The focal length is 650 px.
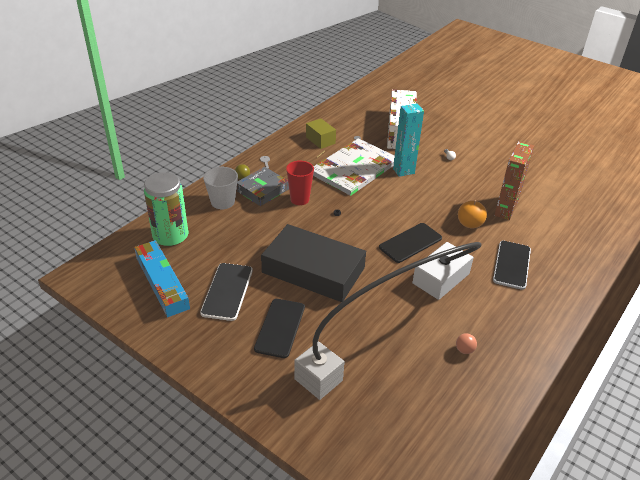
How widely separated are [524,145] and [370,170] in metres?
0.390

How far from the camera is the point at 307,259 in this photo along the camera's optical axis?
1.378m

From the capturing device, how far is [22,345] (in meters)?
2.434

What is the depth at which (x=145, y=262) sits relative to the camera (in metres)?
1.384

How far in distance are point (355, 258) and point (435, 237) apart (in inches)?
9.32

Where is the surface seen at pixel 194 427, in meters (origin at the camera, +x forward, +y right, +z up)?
(2.190, -0.423, -0.632)

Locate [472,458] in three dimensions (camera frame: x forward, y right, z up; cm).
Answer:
(109.5, 25.7, -36.8)

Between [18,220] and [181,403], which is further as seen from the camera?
[18,220]

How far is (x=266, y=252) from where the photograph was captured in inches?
54.76

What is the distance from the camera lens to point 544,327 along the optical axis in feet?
4.337

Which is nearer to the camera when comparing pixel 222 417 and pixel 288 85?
pixel 222 417

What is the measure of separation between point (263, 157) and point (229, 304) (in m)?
0.549

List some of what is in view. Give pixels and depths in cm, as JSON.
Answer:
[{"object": "box", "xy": [408, 139], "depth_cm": 163.6}, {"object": "cup", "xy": [221, 193], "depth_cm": 154.1}]

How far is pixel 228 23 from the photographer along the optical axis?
4.113m

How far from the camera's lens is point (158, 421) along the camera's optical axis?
220.4 centimetres

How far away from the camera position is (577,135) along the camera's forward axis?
1887 mm

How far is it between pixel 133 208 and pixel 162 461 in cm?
135.5

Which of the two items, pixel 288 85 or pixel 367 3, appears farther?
pixel 367 3
